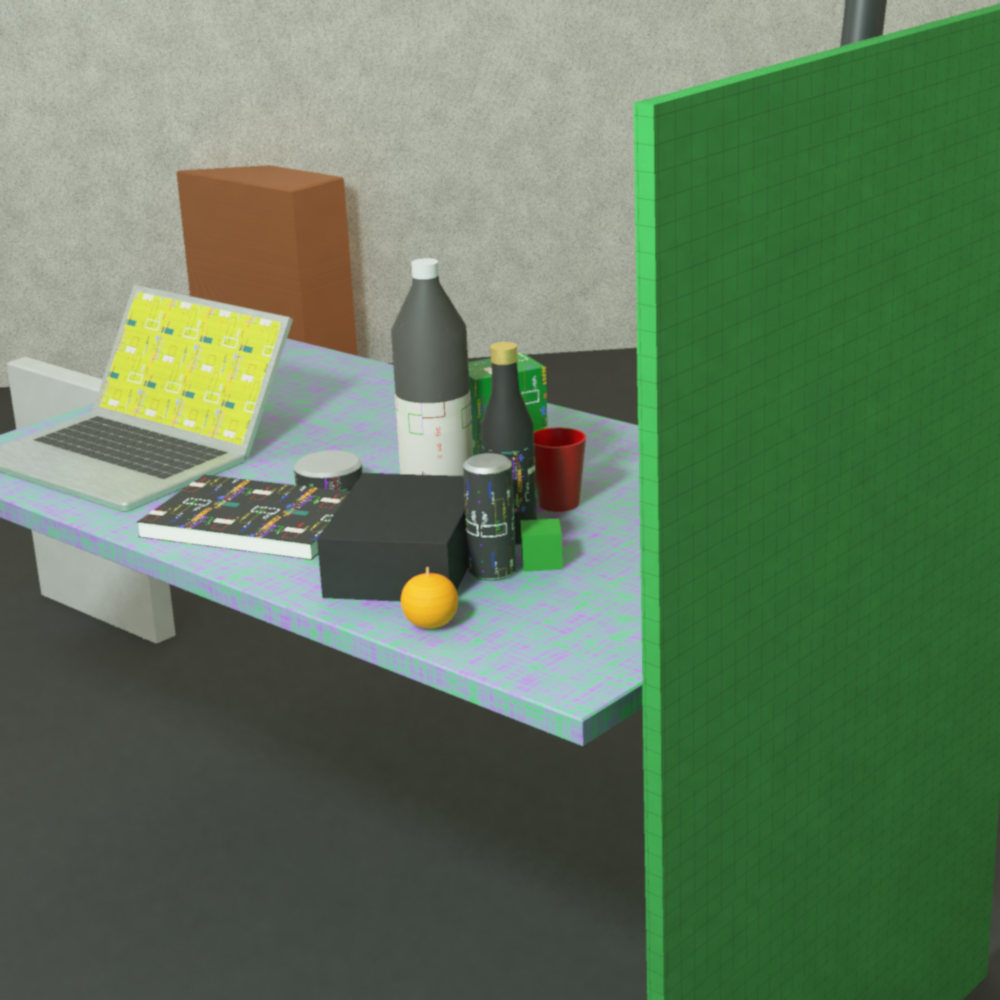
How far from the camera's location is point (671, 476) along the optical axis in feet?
5.235

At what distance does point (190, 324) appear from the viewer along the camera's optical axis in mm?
2530

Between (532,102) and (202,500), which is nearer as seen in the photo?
(202,500)

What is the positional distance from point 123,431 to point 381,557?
2.187 ft

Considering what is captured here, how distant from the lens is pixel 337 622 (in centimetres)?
197.1

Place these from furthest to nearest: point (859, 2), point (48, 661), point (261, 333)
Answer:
point (48, 661) > point (261, 333) > point (859, 2)

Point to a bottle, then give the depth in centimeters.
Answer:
(431, 378), 212.8 centimeters

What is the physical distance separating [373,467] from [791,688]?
747 mm

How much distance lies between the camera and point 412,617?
192.8 centimetres

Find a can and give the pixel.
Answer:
(489, 517)

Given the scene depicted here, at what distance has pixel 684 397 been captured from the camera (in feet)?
5.196

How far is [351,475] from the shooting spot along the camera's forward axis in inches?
90.26

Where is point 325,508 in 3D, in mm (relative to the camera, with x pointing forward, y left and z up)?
(2215, 208, -10)

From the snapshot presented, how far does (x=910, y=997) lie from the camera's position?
7.321ft

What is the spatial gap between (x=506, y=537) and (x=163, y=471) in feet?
1.837

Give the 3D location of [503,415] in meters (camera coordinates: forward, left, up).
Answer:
(2.086, -0.004, 0.095)

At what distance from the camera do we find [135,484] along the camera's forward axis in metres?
2.336

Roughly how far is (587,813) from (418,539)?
0.948 metres

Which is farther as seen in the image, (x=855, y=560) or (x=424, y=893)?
(x=424, y=893)
